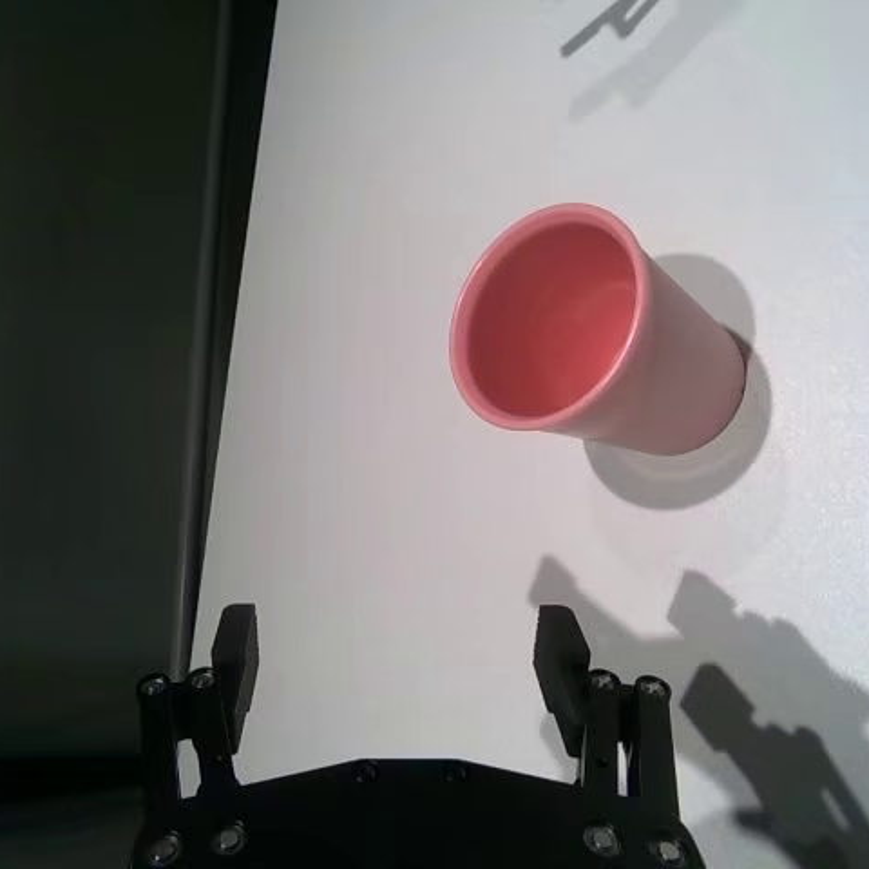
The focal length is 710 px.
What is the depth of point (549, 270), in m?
0.23
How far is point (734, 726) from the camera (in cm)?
21.4
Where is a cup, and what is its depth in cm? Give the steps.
Position in the image: (594, 344)
Edge pixels: (456, 301), (749, 351)
Size in the image = √((749 − 456)² + (351 − 301)²) = 297 px
Real size ≈ 10.2 cm
Distance from the camera = focal length × real size ÷ size in the image = 710 × 10.2 ÷ 297 = 24.4 cm
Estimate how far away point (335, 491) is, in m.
0.39
